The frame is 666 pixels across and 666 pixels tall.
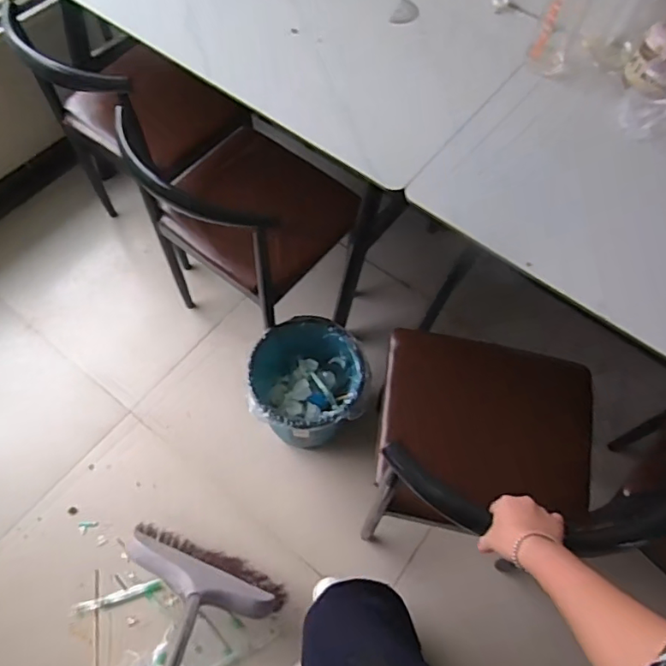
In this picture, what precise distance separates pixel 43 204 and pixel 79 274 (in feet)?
0.90

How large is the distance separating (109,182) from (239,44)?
73.5cm

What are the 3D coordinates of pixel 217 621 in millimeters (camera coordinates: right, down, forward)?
(-252, 626, 1206)

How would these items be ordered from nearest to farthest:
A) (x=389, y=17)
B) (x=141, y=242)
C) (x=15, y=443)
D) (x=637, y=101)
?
(x=637, y=101) < (x=389, y=17) < (x=15, y=443) < (x=141, y=242)

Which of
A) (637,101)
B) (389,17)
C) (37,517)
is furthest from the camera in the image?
(37,517)

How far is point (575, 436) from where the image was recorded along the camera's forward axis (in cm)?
98.6

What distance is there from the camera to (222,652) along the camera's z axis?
1187 millimetres

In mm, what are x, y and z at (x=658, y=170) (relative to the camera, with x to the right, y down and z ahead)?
(568, -283, 941)

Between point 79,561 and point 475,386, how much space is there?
954 mm

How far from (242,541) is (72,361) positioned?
0.66 meters

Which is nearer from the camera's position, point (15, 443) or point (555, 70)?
point (555, 70)

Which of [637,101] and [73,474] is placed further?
[73,474]

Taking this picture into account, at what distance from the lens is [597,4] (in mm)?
980

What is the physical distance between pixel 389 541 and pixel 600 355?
733mm

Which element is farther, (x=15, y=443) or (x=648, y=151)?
(x=15, y=443)

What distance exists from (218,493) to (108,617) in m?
0.33

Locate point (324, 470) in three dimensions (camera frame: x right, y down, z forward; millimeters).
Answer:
(-21, 330, 1325)

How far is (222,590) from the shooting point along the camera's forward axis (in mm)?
1044

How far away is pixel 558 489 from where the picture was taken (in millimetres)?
976

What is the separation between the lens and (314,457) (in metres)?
1.33

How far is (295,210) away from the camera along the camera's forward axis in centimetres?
113.5

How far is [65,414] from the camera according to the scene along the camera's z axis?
143.5 cm

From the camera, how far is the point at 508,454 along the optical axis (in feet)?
3.34
